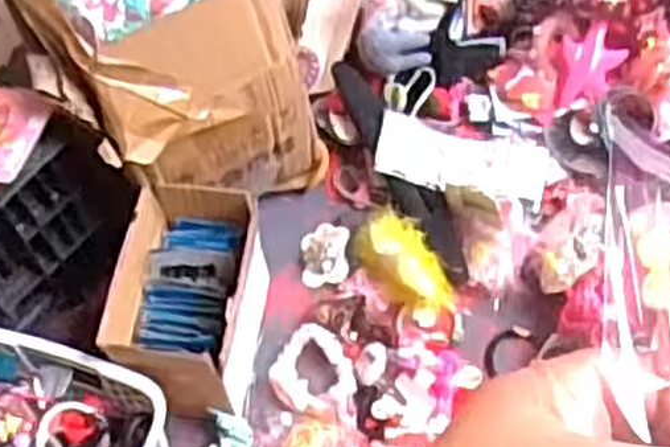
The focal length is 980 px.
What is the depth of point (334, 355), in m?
0.777
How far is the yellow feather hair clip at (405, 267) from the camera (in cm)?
81.5
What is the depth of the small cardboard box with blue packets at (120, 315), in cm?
75.7
